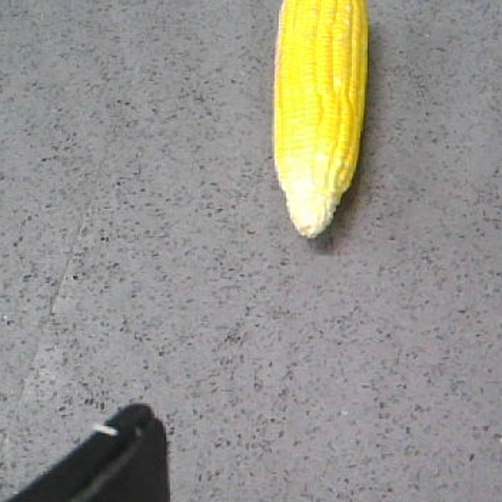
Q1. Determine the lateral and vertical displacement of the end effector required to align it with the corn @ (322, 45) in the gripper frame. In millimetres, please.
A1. 17 mm to the left and 45 mm up

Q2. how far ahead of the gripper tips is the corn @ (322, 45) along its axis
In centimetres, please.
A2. 28.6 cm

